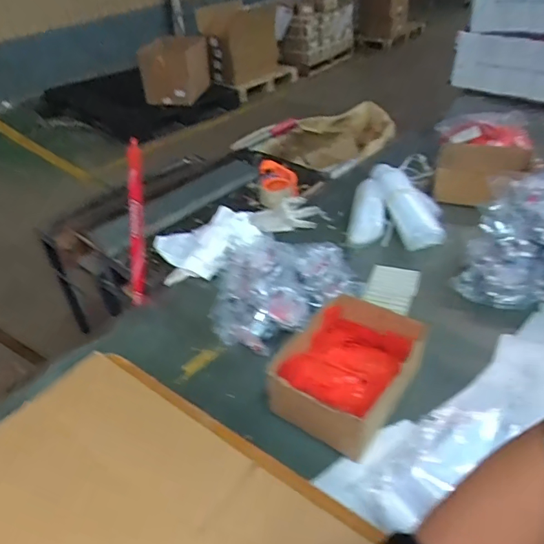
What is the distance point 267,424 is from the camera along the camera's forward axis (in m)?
0.671

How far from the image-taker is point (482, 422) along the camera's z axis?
62.9 cm

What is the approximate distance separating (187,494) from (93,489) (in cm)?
11.4

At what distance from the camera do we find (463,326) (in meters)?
0.811

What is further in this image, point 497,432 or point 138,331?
point 138,331

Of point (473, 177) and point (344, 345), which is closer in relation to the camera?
point (344, 345)

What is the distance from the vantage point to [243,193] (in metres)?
1.172

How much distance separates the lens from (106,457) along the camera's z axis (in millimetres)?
579

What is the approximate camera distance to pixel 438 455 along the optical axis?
59.4cm

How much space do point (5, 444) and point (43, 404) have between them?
0.063m

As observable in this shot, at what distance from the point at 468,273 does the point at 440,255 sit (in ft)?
0.318

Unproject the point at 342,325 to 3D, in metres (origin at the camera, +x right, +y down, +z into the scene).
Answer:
(0.112, 0.084, 0.739)

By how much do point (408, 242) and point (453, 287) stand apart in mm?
158

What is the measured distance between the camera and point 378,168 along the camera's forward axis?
3.527 ft

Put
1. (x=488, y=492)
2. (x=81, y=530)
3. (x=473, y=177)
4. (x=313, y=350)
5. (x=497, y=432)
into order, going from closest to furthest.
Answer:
(x=488, y=492)
(x=81, y=530)
(x=497, y=432)
(x=313, y=350)
(x=473, y=177)

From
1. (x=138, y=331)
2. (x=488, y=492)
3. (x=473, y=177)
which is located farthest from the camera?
(x=473, y=177)

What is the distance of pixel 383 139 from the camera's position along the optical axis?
1.669m

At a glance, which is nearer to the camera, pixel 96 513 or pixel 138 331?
pixel 96 513

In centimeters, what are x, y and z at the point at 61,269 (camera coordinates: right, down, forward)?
(-60.4, -0.8, 133.8)

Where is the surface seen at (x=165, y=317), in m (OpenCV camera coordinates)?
(-0.191, 0.082, 0.839)

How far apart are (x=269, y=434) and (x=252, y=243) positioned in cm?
34.0

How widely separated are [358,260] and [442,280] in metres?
0.159

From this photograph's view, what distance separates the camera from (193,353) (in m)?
0.800
